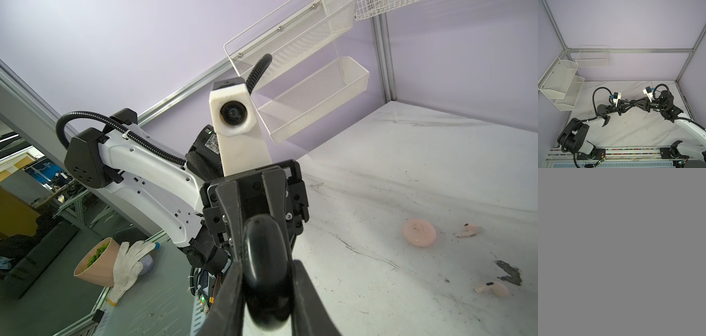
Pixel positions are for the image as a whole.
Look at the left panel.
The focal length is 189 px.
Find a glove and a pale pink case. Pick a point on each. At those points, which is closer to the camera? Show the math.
Glove: pixel (128, 268), depth ≈ 66.1 cm
Pale pink case: pixel (418, 233), depth ≈ 35.1 cm
Depths: 35.1 < 66.1
Closer to the camera: pale pink case
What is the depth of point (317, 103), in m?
0.67
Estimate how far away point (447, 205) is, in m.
0.36
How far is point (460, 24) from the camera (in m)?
0.43
